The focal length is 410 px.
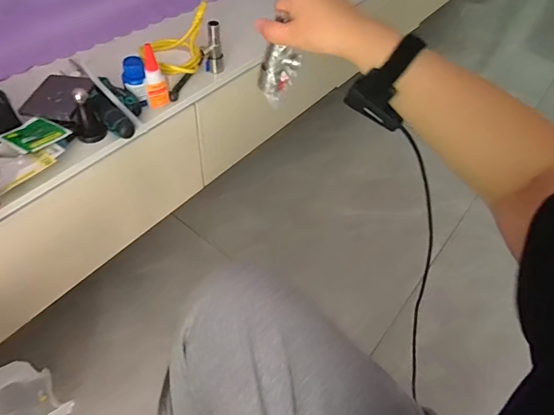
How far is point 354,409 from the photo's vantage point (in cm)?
43.1

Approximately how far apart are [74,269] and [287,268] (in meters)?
0.475

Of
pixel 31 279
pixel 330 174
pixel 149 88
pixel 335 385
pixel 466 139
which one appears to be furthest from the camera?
pixel 330 174

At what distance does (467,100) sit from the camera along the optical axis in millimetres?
345

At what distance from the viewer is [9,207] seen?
507 mm

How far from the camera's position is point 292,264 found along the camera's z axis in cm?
100.3

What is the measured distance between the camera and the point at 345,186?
1.131 meters

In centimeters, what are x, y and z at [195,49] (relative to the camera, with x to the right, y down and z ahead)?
(-14.2, -27.4, 70.4)

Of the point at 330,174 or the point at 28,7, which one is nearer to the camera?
the point at 28,7

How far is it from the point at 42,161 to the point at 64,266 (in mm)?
282

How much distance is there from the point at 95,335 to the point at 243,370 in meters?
0.593

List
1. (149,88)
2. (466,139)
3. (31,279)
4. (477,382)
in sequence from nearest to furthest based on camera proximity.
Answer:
(466,139) → (149,88) → (31,279) → (477,382)

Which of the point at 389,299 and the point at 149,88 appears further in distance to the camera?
the point at 389,299

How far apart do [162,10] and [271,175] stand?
0.494 metres

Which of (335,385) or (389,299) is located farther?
(389,299)

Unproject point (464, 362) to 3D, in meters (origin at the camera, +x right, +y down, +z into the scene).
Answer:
(0.393, 0.325, 0.853)

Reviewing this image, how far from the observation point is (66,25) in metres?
0.690

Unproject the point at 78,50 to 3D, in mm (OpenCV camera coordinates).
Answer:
(-352, -280, 724)

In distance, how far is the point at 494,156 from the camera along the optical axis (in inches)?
13.55

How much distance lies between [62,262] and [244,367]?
0.470 m

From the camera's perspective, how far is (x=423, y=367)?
868mm

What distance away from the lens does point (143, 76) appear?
61.1 centimetres

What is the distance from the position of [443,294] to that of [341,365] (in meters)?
0.538
